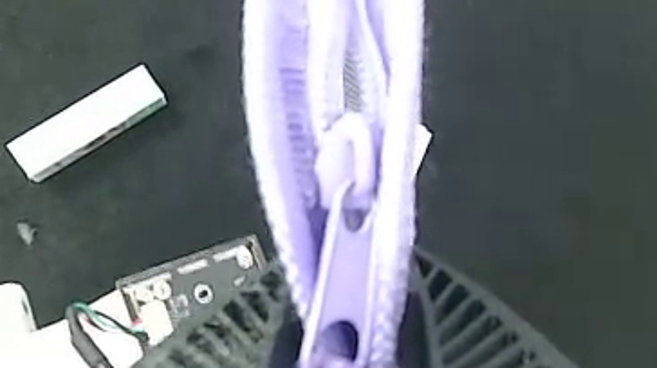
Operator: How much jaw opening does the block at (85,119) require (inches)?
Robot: Approximately 0.8 inches
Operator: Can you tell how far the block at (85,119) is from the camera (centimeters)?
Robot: Approximately 31.8 centimeters
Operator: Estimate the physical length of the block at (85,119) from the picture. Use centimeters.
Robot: Approximately 6.0 centimeters
